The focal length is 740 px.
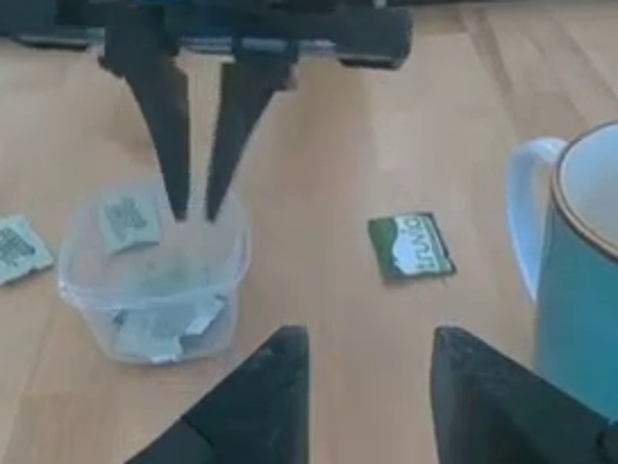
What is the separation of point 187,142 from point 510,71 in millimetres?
316

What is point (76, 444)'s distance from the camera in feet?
1.042

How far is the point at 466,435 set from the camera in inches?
3.51

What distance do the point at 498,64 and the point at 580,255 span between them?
36.1 cm

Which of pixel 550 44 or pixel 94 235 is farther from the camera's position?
pixel 550 44

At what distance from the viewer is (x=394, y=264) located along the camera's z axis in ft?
1.304

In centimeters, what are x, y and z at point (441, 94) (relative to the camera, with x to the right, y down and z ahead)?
(9.7, -10.0, 53.9)

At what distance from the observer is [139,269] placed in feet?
1.230

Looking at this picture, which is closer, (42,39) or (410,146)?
(42,39)

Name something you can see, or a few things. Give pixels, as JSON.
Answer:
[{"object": "clear cup", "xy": [157, 296]}]

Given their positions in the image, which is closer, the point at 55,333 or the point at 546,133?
the point at 55,333

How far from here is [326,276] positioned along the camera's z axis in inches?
15.50

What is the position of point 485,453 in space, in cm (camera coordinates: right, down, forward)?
(2.0, 2.5, 8.3)

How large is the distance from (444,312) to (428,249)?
0.048 m

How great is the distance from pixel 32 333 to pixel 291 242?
146 mm

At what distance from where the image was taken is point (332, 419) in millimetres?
322

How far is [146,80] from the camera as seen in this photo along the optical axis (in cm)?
31.8

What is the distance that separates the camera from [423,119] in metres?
0.512
